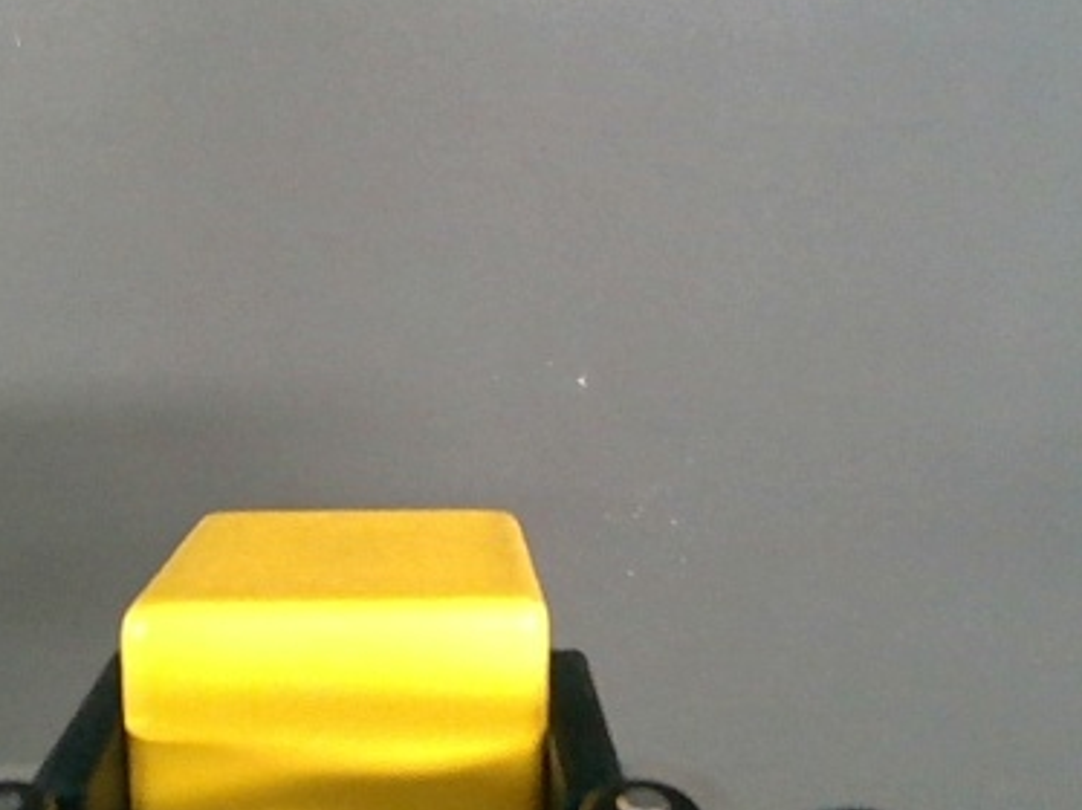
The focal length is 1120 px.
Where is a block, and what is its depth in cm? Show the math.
Pixel: (328, 701)
Edges: (128, 759), (545, 759)
Size in pixels = 545 − 128 = 417 px
Physical size ≈ 4.9 cm
Depth = focal length × physical size ÷ size in pixels = 1120 × 4.9 ÷ 417 = 13.2 cm
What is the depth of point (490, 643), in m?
0.13
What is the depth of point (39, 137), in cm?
51.2
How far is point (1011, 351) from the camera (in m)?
0.53
